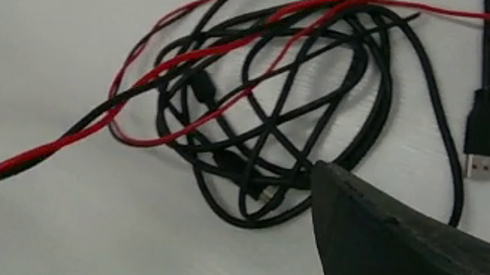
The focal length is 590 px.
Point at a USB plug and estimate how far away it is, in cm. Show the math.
Location: (483, 123)
Edge pixels: (476, 180), (487, 91)
Size in the image = √((487 - 476)² + (180 - 91)²) = 90 px
Physical size ≈ 4.7 cm
Depth = focal length · physical size / size in the image = 590 · 4.7 / 90 = 30.8 cm
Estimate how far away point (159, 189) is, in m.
0.412
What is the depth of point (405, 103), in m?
0.336
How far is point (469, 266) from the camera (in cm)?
8.1
